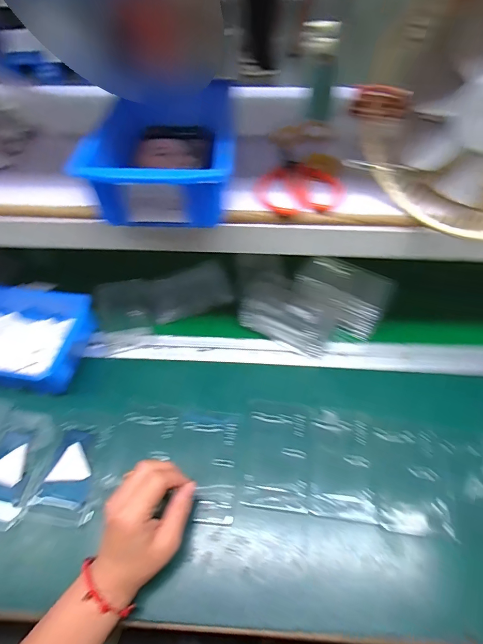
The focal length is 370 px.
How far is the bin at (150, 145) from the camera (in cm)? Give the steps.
Edges: (67, 162), (234, 162)
Actual size ≈ 17.1 cm
Apparent size = 234 - 67 = 167 px
Distance = focal length * actual size / apparent size = 370 * 17.1 / 167 = 37.9 cm
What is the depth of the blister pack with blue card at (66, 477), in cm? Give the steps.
Edges: (65, 430), (65, 525)
Actual size ≈ 11.2 cm
Apparent size = 525 - 430 = 95 px
Distance = focal length * actual size / apparent size = 370 * 11.2 / 95 = 43.6 cm
